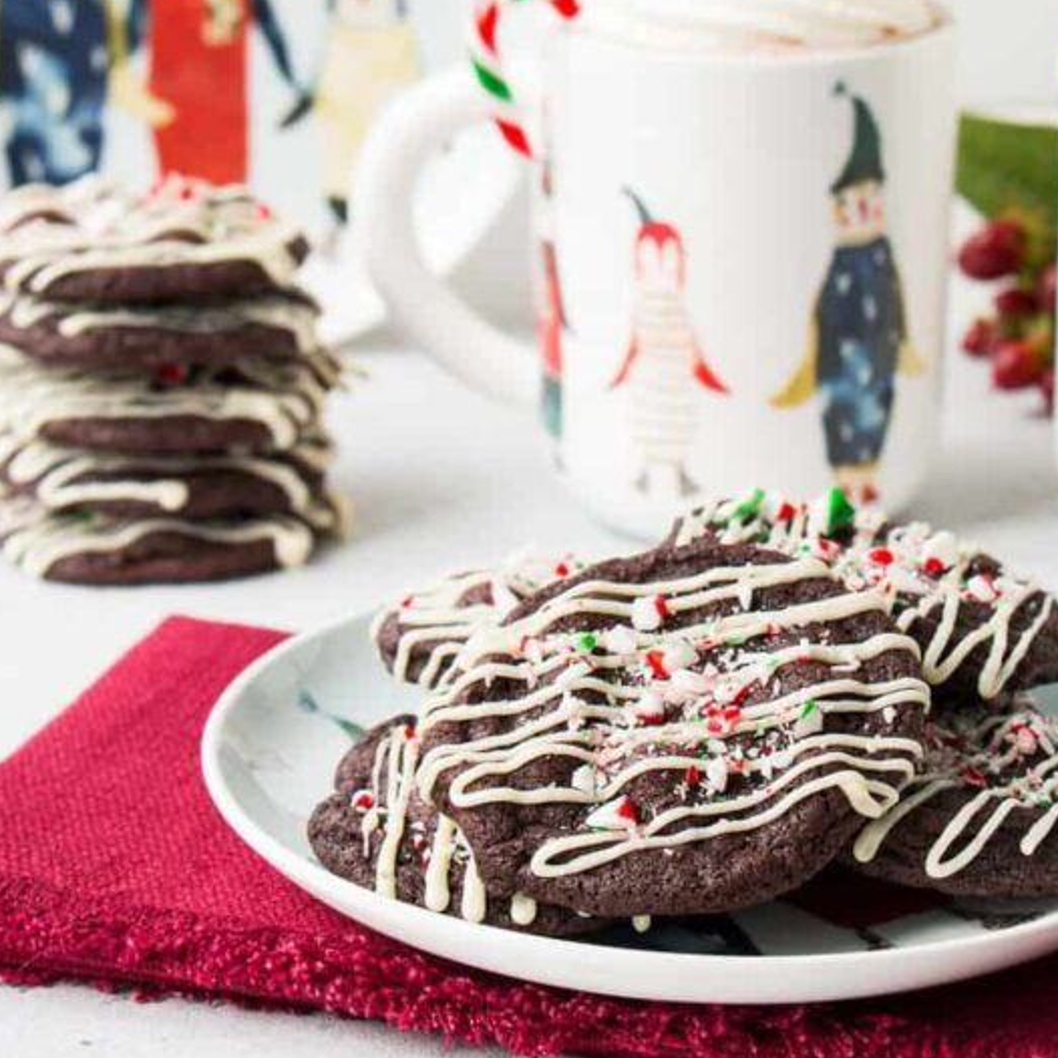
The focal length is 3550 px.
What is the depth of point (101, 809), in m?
0.60
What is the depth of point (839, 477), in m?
0.73
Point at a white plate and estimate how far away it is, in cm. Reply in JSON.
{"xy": [781, 938], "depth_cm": 55.3}
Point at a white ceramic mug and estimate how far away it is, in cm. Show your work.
Pixel: (704, 264)
Edge pixels: (355, 216), (942, 296)
Size in pixels = sqrt((942 - 355)^2 + (296 - 216)^2) = 592 px
Real size: about 12.0 cm
Depth = focal length * real size / size in pixels = 3550 * 12.0 / 592 = 72.0 cm
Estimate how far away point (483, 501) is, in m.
0.78
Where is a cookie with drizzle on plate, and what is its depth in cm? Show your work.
Pixel: (676, 731)
Edge pixels: (419, 787), (922, 678)
Size in pixels = sqrt((922 - 419)^2 + (787 - 678)^2) = 515 px
Real size: about 7.9 cm
Depth = focal length * real size / size in pixels = 3550 * 7.9 / 515 = 54.5 cm
